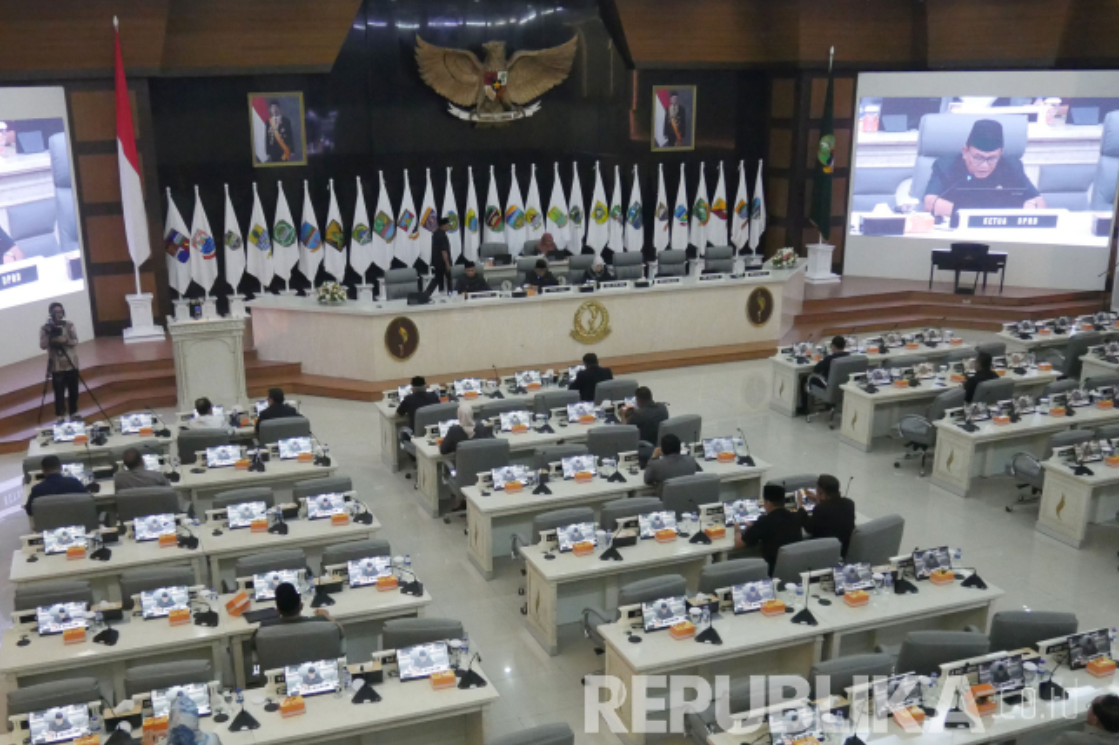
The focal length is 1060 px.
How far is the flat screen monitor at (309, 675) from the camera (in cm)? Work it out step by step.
Endpoints: (284, 680), (339, 674)
Real span ≈ 35.1 cm
Span in pixels = √((339 − 284)² + (680 − 674)²) = 55 px
Distance from the camera = focal length × real span / span in pixels = 1060 × 35.1 / 55 = 676.5 cm
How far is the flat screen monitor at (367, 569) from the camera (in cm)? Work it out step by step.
Endpoints: (347, 574), (392, 567)
Real span ≈ 33.9 cm
Span in pixels = √((392 − 347)² + (574 − 567)²) = 46 px
Distance from the camera = focal length × real span / span in pixels = 1060 × 33.9 / 46 = 781.2 cm
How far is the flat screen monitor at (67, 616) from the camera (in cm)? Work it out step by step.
Endpoints: (36, 622), (92, 614)
Real span ≈ 39.3 cm
Span in pixels = √((92 − 36)² + (622 − 614)²) = 57 px
Distance from the camera = focal length × real span / span in pixels = 1060 × 39.3 / 57 = 730.8 cm
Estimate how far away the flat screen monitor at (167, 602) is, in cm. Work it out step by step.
Endpoints: (140, 605), (189, 597)
Real span ≈ 35.7 cm
Span in pixels = √((189 − 140)² + (605 − 597)²) = 50 px
Distance from the camera = focal length × real span / span in pixels = 1060 × 35.7 / 50 = 756.8 cm
